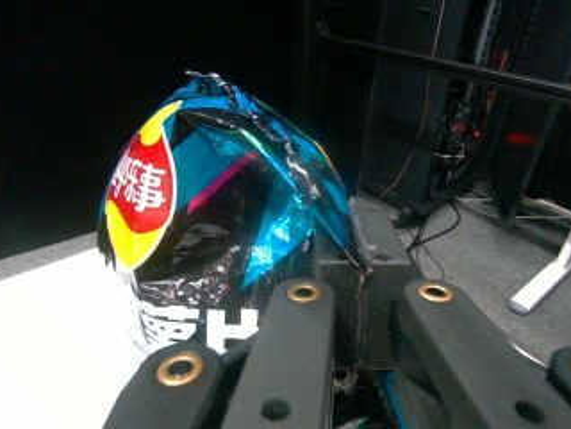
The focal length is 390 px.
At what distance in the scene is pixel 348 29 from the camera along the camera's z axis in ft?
4.422

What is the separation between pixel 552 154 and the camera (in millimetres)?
1634

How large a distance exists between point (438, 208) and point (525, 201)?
43.1cm

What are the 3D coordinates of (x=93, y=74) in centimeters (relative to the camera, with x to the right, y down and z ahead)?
(-51.4, -37.7, 106.7)

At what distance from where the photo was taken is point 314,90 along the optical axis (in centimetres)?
149.3

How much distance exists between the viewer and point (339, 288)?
84 mm

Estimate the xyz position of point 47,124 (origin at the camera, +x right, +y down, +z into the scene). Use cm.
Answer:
(-62.8, -23.8, 105.5)

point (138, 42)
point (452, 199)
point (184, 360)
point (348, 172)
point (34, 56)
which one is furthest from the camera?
point (452, 199)

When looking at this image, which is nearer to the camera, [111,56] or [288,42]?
[111,56]

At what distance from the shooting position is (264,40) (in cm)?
132.3

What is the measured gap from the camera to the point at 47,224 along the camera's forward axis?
117.5cm

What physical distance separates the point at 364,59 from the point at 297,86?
10.85 inches

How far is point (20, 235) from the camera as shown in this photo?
45.24 inches

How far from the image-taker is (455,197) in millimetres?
1921

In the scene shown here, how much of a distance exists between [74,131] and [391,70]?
3.500 feet

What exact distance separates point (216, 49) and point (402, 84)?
67.6cm

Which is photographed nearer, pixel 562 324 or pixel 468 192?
pixel 562 324
